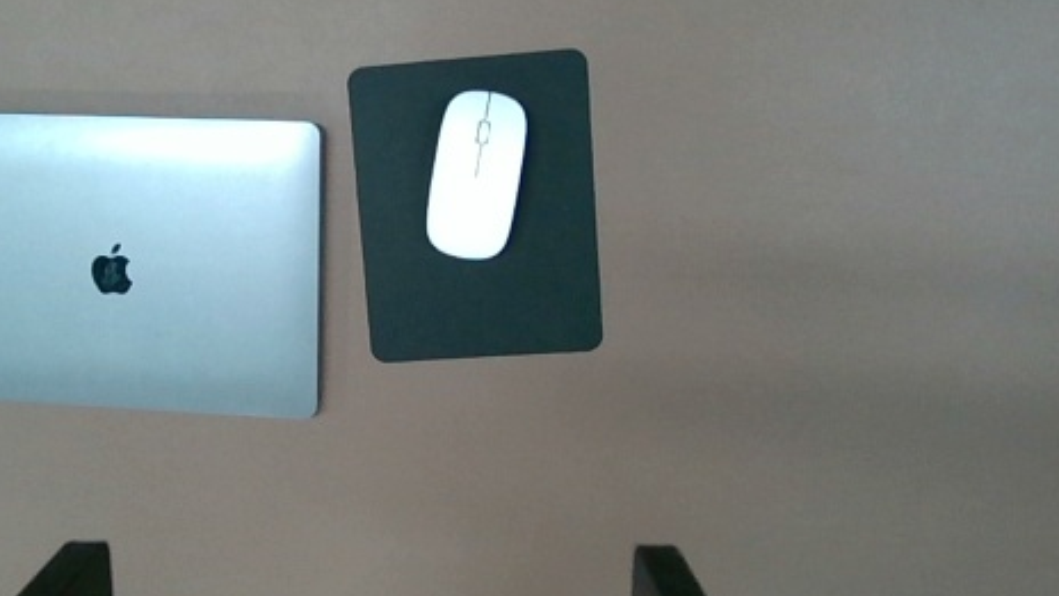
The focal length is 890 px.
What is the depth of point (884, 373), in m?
0.609
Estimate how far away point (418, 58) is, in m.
0.606
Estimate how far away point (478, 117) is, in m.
0.588
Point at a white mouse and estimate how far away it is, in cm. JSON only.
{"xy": [482, 131], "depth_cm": 58.8}
